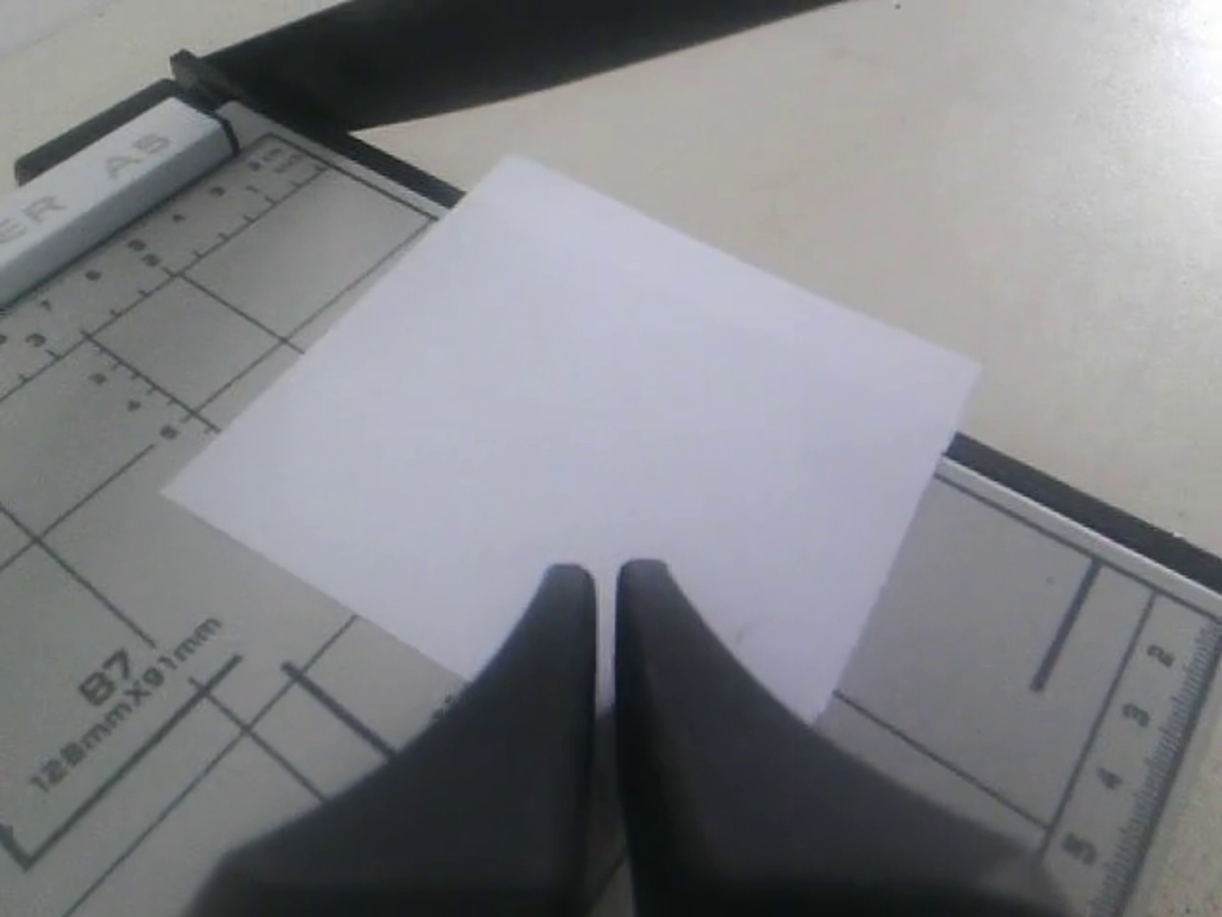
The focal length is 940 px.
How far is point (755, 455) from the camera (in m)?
0.167
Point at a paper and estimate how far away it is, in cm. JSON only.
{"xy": [573, 383], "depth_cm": 17.6}
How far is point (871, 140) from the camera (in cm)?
26.5
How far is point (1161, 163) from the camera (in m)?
0.251
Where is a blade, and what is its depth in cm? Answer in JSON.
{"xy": [478, 48], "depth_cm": 16.5}
